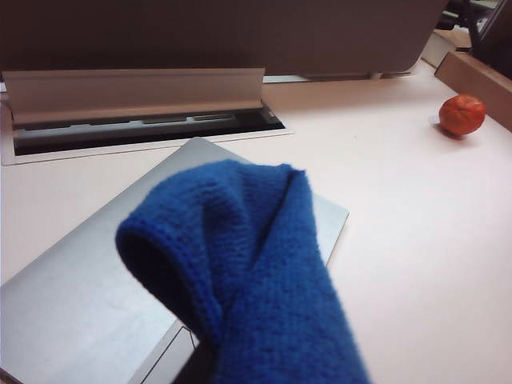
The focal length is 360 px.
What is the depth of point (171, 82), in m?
0.546
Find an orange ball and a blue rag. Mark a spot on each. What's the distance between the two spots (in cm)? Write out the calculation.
Orange ball: at (462, 112), depth ~ 66.1 cm
Blue rag: at (219, 242), depth ~ 10.8 cm
Offset across the image ~ 40.8 cm
Depth offset = 66.1 - 10.8 = 55.3 cm
Distance = sqrt(offset across the image**2 + depth offset**2) = sqrt(40.8**2 + 55.3**2) = 68.7 cm
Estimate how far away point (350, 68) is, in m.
0.744
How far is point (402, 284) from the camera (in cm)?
41.0
